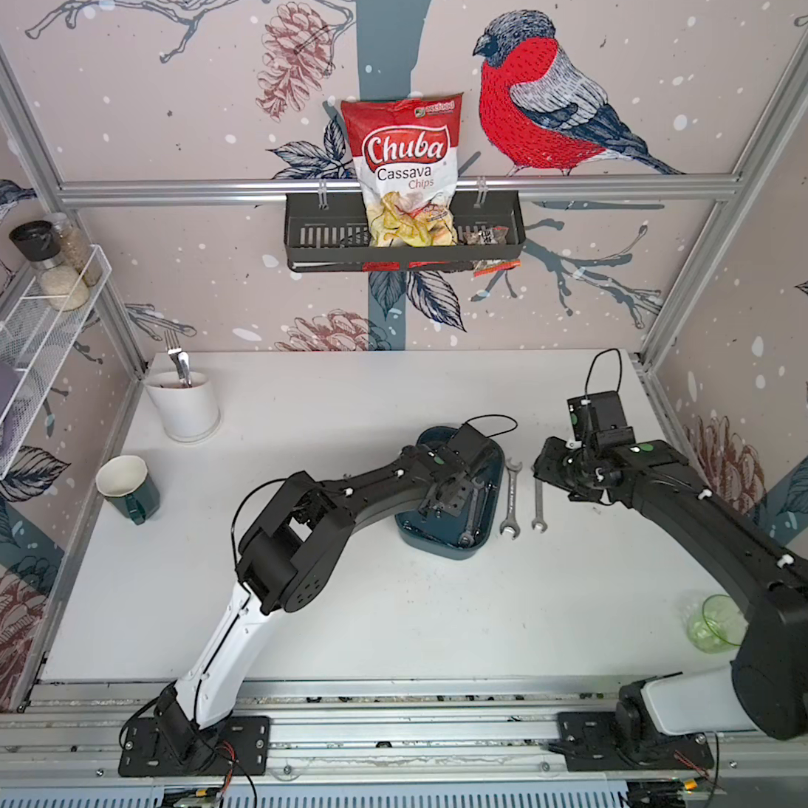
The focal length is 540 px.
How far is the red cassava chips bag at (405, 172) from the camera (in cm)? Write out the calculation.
Real size ≈ 16.0 cm
Edges: (354, 176), (456, 168)
Size in pixels = √((456 − 354)² + (176 − 168)²) = 102 px
Distance from the camera = focal length × real size / size in pixels = 540 × 16.0 / 102 = 84.7 cm
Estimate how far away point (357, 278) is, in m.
1.139
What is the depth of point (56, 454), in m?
0.984
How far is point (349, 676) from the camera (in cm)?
82.5
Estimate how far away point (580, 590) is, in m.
0.889
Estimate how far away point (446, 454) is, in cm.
79.8
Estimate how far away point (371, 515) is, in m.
0.632
